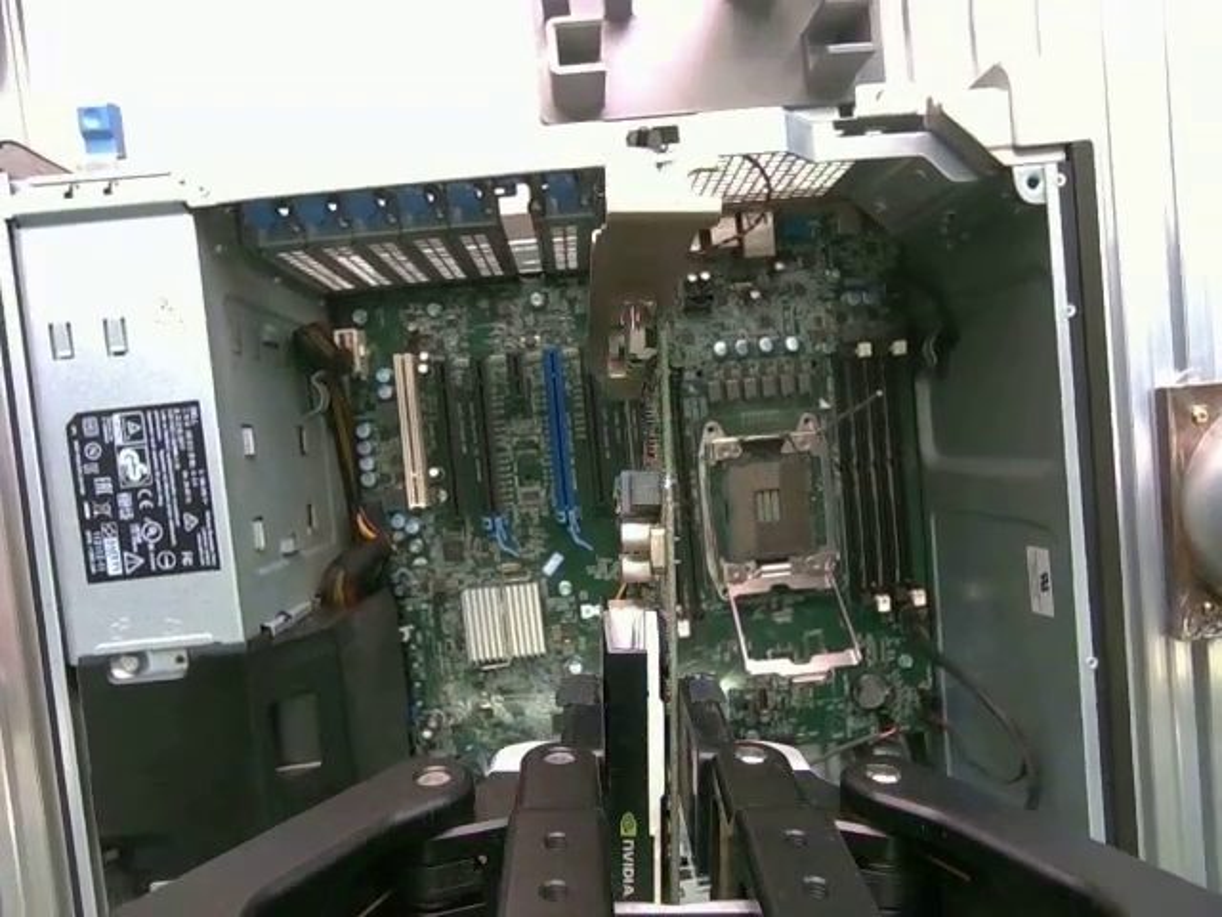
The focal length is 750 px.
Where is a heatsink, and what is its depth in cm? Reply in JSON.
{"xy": [506, 619], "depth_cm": 42.6}
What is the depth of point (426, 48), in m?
0.437
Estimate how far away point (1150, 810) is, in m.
0.476
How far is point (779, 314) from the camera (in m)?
0.431
